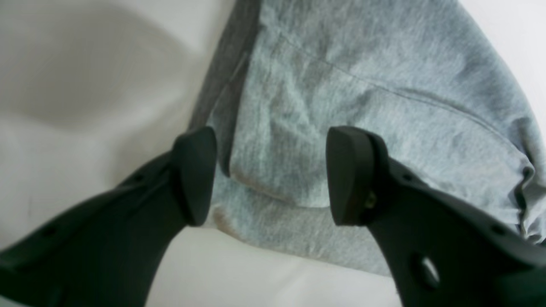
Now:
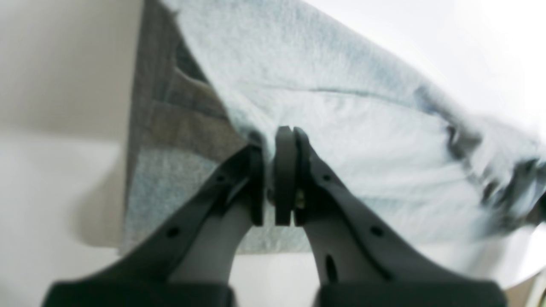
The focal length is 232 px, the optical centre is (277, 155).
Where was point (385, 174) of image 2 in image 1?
hidden
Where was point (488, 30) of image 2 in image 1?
out of view
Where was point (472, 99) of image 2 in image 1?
out of view
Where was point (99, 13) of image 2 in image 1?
out of view
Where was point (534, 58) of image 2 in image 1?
out of view
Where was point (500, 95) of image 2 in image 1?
out of view
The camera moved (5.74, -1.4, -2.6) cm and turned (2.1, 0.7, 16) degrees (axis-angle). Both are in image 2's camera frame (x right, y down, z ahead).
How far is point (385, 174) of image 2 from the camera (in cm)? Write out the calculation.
In image 1: hidden, so can't triangulate
Estimated depth ≈ 24.0 cm
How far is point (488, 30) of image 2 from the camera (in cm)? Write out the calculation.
In image 1: out of view, so can't triangulate
Estimated depth ≈ 29.5 cm
